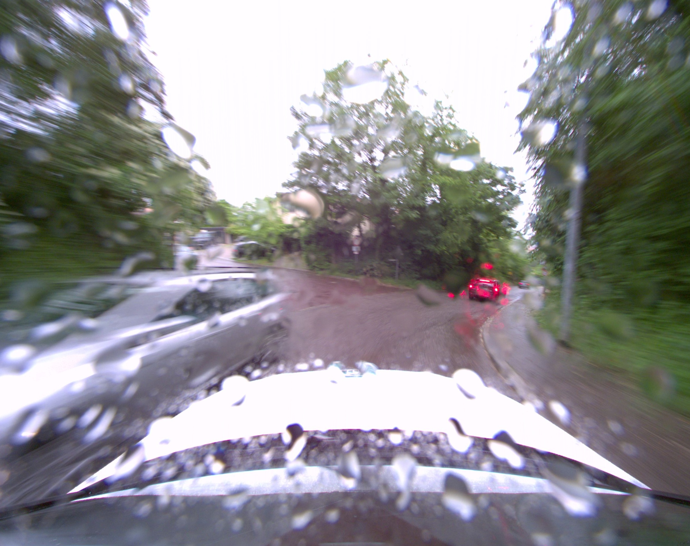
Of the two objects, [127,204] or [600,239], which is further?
[127,204]

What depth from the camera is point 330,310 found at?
8.74m

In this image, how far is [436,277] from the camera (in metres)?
25.2

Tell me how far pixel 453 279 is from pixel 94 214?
28.1 m

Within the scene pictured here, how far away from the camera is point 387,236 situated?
1921 cm

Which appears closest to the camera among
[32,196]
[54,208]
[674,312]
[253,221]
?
[674,312]

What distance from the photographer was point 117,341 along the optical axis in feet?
6.65

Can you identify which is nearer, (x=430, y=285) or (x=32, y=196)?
(x=32, y=196)

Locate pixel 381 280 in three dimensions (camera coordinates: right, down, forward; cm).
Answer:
(230, 60, 1862)

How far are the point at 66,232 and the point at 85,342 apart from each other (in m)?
8.34

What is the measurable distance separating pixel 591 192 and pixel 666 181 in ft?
7.18

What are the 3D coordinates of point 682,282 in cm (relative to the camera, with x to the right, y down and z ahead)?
(526, 17, 409)

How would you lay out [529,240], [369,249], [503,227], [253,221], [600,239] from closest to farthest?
[600,239] < [529,240] < [369,249] < [253,221] < [503,227]

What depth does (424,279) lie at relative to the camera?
2181 centimetres

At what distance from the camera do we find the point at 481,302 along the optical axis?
15097mm

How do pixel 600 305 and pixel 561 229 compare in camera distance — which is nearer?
pixel 600 305

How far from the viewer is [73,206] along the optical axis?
8.91m

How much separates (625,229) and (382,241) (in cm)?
1498

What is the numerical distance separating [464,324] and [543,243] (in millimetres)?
7183

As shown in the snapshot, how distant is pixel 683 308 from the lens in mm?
3752

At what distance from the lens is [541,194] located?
7472 mm

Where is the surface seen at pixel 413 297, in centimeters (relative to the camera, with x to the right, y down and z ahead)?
(348, 139, 1412)

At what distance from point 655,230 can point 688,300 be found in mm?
1233
